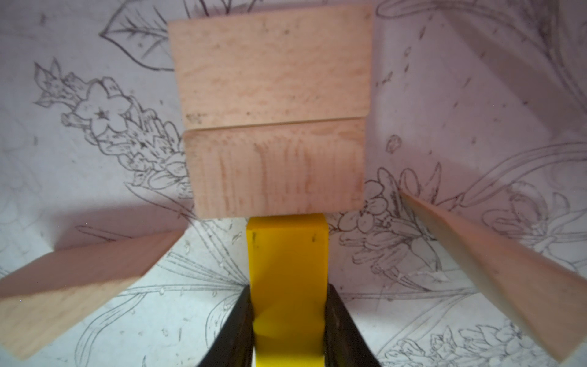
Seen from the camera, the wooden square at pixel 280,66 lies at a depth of 6 cm.
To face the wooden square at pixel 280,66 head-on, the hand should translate 0 cm left and 9 cm up.
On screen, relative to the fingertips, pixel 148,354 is lower.
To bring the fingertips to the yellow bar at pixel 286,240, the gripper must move 0 cm left, 4 cm up and 0 cm back.
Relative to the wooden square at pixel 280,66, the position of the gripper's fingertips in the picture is lower.
